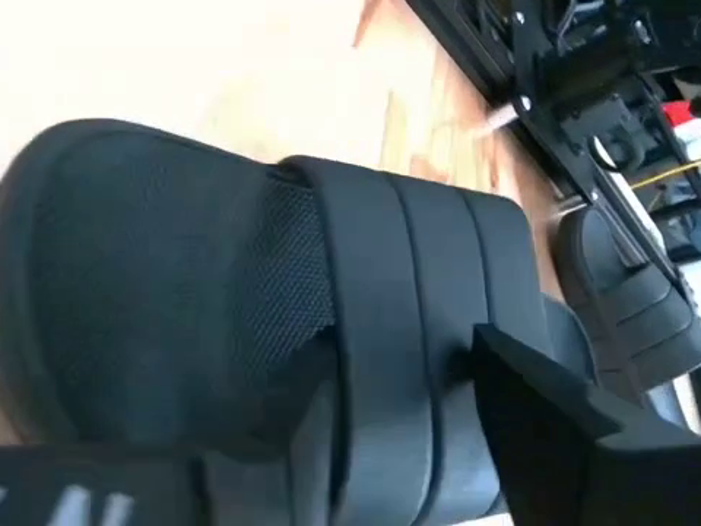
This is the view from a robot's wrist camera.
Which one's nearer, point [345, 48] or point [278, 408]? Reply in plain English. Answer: Point [278, 408], it seems.
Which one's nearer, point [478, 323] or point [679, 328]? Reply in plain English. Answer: Point [478, 323], it seems.
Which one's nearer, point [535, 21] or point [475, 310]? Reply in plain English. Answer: Point [475, 310], it seems.
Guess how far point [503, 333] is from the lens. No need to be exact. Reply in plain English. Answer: 10 centimetres, roughly.
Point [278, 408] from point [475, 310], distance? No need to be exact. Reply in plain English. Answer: Roughly 5 centimetres in a straight line.
